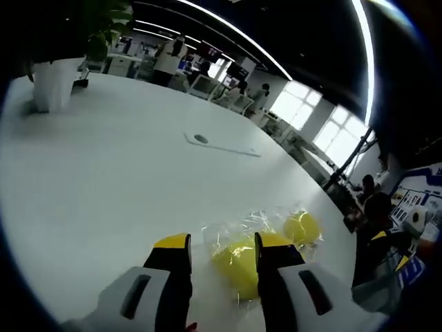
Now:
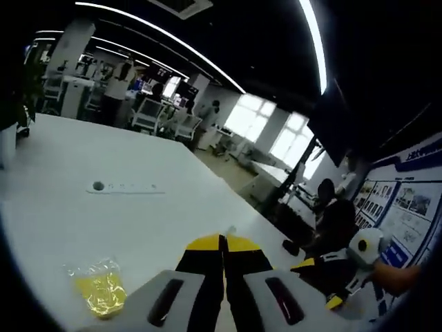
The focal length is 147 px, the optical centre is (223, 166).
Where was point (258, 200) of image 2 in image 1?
hidden
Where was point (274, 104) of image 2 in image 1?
[320, 95]
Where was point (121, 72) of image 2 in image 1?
[174, 48]
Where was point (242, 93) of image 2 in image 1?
[289, 80]
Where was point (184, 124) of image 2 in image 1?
[235, 104]
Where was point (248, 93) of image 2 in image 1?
[295, 80]
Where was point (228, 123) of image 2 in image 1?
[274, 108]
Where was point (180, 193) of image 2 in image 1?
[270, 159]
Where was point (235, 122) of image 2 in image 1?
[281, 108]
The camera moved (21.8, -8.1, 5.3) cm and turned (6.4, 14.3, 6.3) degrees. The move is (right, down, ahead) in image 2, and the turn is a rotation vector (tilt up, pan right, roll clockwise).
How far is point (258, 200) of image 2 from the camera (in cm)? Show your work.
Same point in image 1: hidden, so can't triangulate
Depth ≈ 301.2 cm
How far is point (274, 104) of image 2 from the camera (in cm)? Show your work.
Same point in image 1: (320, 95)
Lens distortion: too large to triangulate
Depth ≈ 494.1 cm
